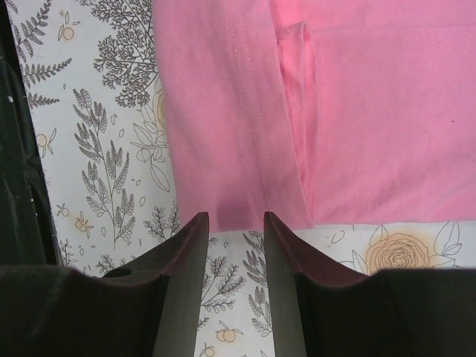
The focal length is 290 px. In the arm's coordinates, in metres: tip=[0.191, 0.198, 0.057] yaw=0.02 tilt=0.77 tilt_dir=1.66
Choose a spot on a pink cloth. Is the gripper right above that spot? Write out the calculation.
Pink cloth: at (314, 111)
Going straight down, the gripper lands at: (239, 207)
Gap right in the picture: about 0.045 m
Gap up in the picture: about 0.059 m
Picture right, in the arm's axes = (cos(yaw), sin(yaw)) = (cos(0.02), sin(0.02)) = (1.000, 0.020)
Picture up, in the arm's axes = (-sin(yaw), cos(yaw)) = (-0.020, 1.000)
Move = gap right * picture right + gap up * picture up = 0.045 * (1.000, 0.020) + 0.059 * (-0.020, 1.000) = (0.044, 0.060) m
Target = tip + move = (0.191, 0.198) + (0.044, 0.060) = (0.235, 0.258) m
Length of the move = sqrt(0.044^2 + 0.060^2) = 0.074 m
Lined up (within 0.02 m)? 0.074 >= 0.02, so no
